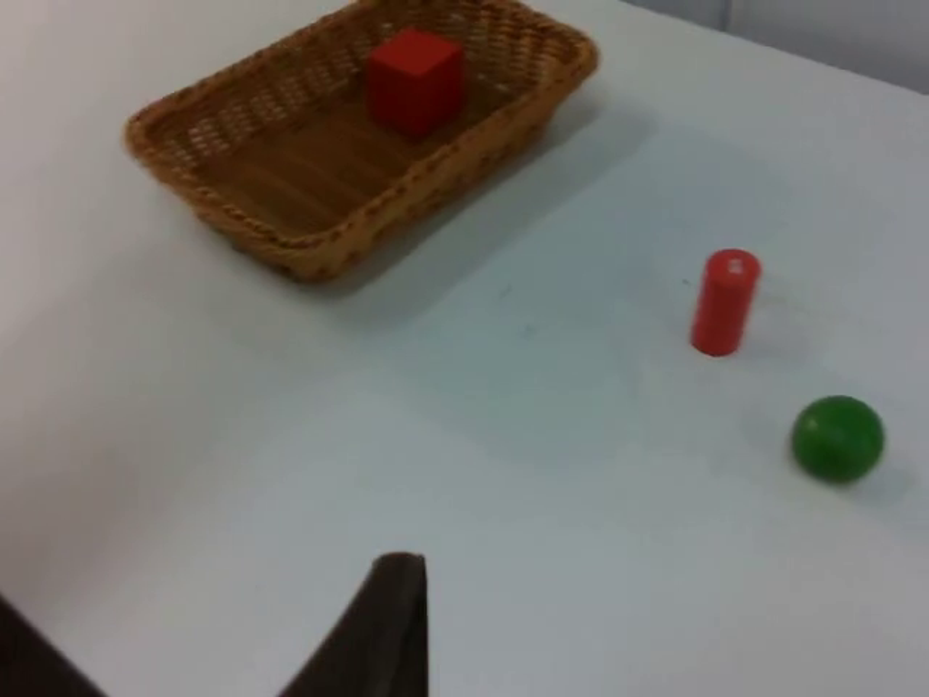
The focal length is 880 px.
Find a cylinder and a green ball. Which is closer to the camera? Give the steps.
Cylinder: pixel (723, 302), depth ≈ 47.4 cm
Green ball: pixel (836, 437), depth ≈ 42.7 cm
Compare the depths: 42.7 < 47.4
Closer: green ball
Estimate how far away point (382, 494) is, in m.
0.450
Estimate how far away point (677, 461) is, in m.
0.456
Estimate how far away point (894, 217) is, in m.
0.577
